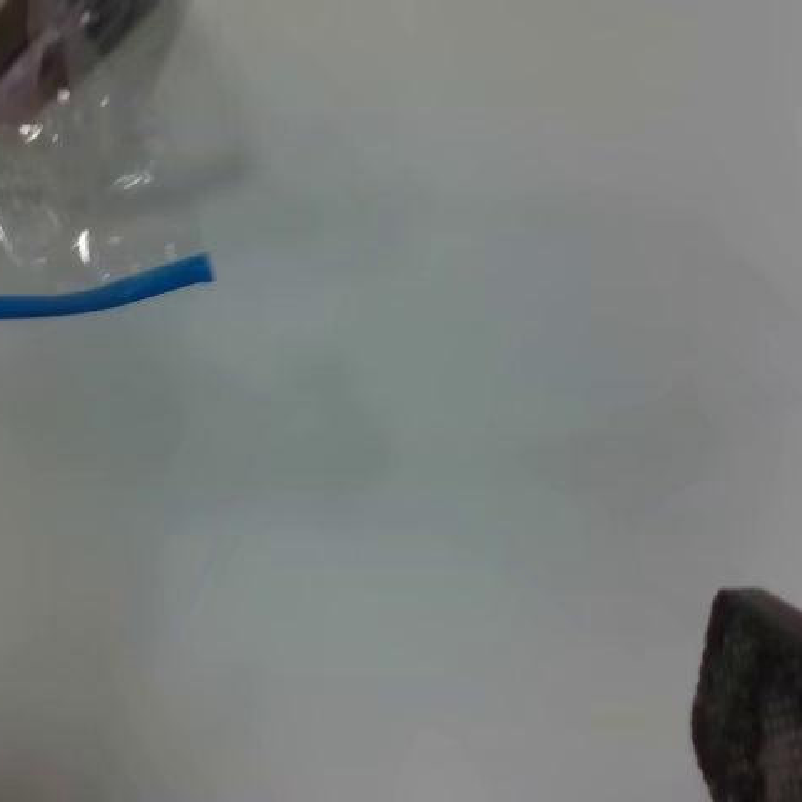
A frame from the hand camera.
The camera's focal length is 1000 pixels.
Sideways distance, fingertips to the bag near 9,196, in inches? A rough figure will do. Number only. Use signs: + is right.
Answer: -4
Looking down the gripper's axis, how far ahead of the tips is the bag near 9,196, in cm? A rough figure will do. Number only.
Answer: 34
